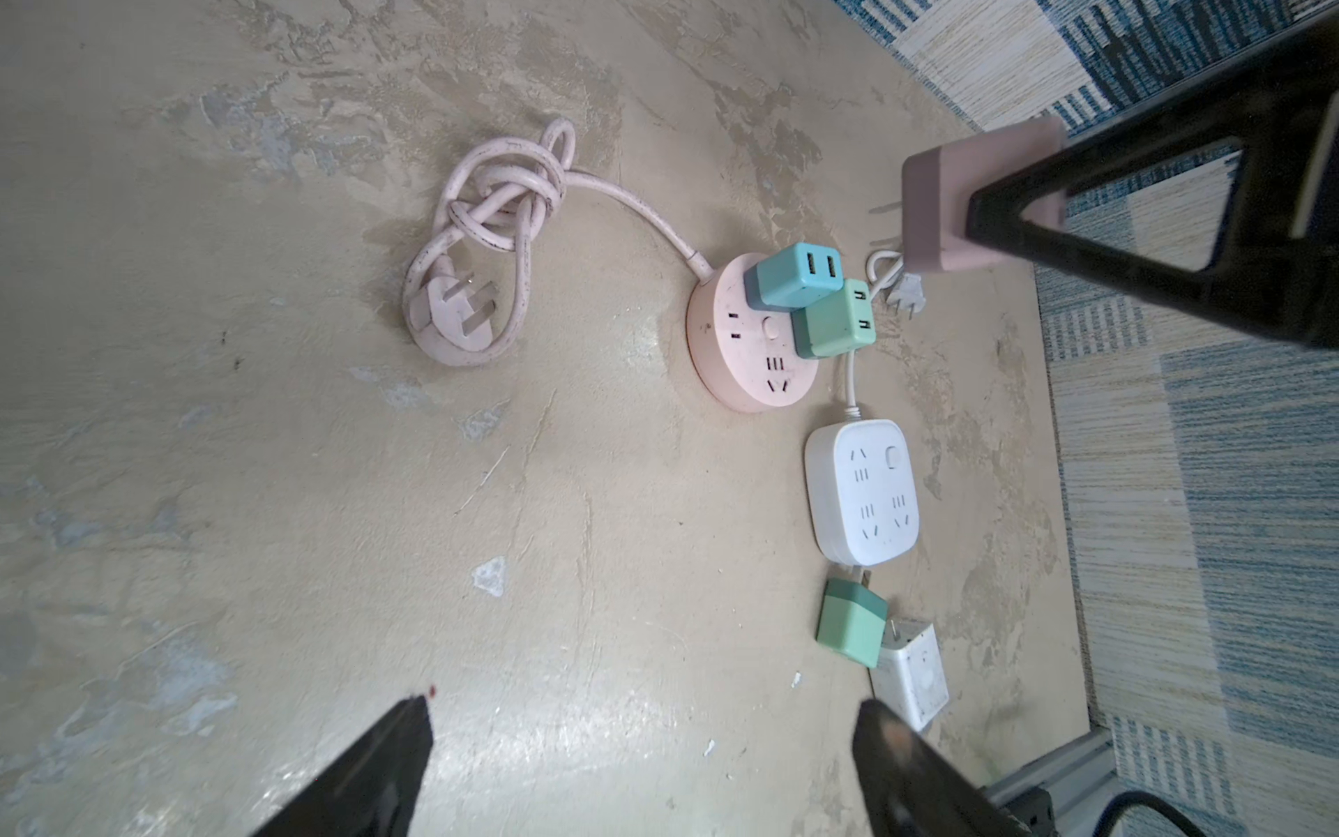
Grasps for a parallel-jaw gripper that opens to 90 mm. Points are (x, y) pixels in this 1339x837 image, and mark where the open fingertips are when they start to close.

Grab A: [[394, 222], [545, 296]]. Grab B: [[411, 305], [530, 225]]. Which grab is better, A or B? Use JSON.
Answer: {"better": "A", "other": "too_narrow"}

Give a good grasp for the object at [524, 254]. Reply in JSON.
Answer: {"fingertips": [[401, 226], [540, 295]]}

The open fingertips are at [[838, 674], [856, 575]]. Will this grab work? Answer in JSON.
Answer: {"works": true}

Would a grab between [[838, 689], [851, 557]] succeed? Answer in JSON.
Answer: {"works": false, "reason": "blocked"}

